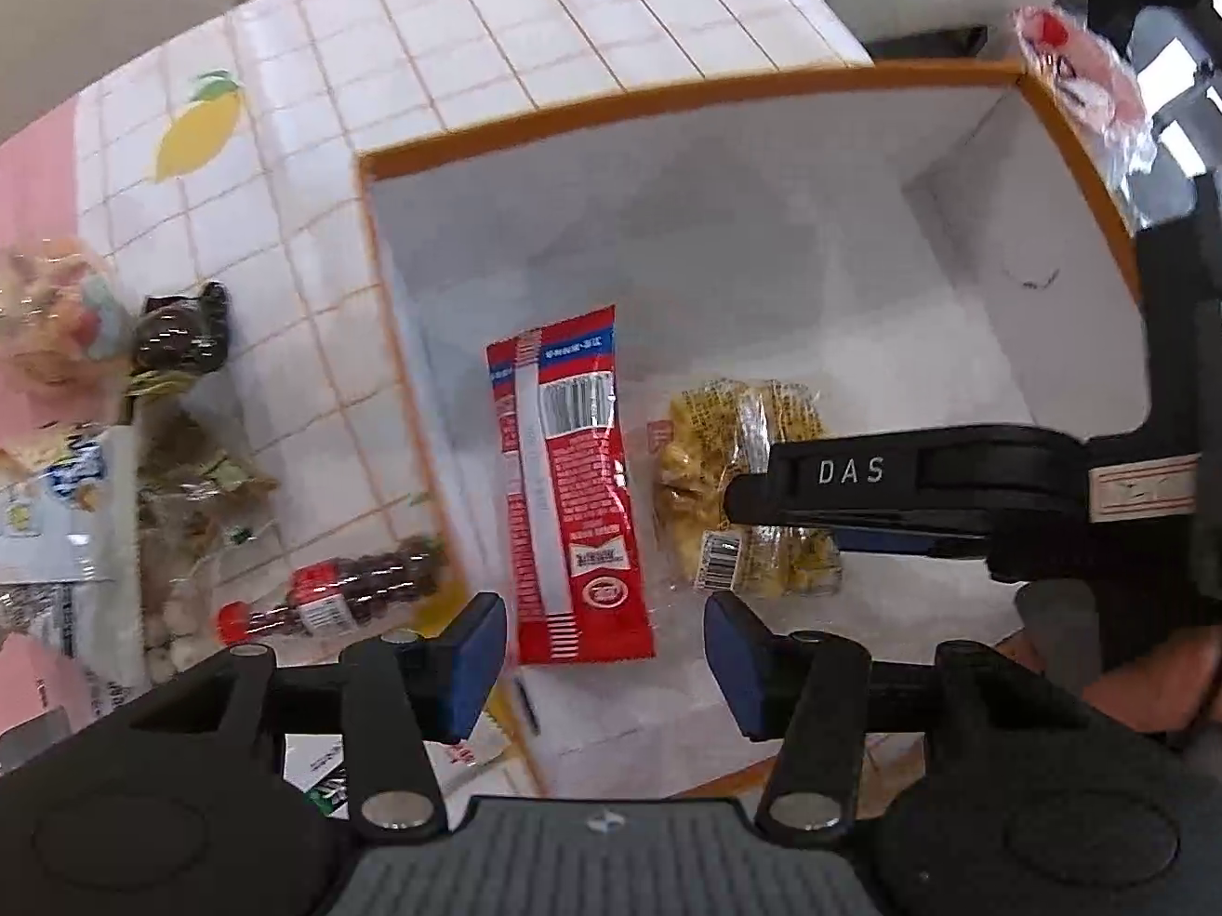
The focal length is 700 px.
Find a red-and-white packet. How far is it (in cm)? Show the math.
Position in the image: (572, 542)
Edges: (548, 325), (587, 661)
Span in pixels = sqrt((587 - 548)^2 + (661 - 325)^2) = 338 px
Real span: about 12.8 cm
Distance = focal length * real span / span in pixels = 700 * 12.8 / 338 = 26.5 cm
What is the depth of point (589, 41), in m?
0.342
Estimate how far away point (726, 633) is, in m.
0.118
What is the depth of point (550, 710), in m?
0.261
